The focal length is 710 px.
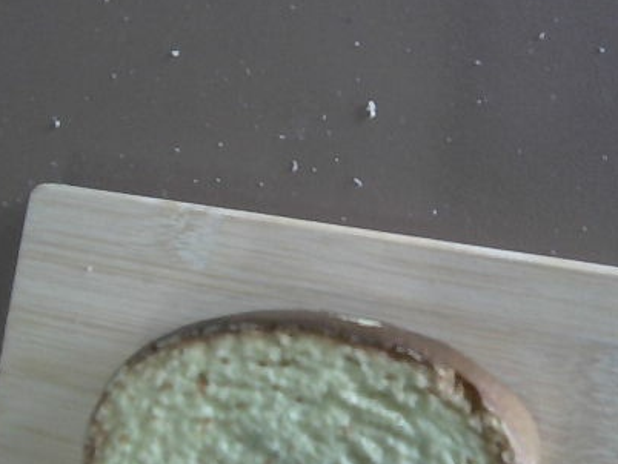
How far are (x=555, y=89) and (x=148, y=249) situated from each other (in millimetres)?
115

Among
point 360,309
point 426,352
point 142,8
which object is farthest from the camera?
point 142,8

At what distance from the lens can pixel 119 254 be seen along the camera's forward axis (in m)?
0.198

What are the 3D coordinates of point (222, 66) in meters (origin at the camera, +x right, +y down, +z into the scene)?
(-0.025, -0.048, 0.211)

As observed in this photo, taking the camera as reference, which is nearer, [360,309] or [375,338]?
[375,338]

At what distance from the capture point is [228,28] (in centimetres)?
21.1

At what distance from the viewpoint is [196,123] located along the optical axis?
0.696 feet

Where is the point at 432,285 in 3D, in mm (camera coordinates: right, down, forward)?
(30, 13, 168)

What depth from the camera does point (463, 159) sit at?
0.185 meters

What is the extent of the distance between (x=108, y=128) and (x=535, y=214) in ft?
0.424

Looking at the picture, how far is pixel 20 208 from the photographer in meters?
0.231

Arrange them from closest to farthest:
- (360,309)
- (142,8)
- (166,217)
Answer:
(360,309) < (166,217) < (142,8)

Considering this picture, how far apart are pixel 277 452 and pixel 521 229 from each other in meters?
0.081

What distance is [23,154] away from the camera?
231mm

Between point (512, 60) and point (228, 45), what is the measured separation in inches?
3.24

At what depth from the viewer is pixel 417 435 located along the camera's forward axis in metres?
0.147

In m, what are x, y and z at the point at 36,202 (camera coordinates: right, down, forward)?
(-0.076, -0.009, 0.209)

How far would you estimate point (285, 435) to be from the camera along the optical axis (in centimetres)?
15.6

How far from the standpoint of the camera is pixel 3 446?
0.670 feet

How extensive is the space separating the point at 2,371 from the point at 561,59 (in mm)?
174

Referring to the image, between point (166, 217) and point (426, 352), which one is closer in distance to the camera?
point (426, 352)

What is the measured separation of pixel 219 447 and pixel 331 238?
5.6 centimetres
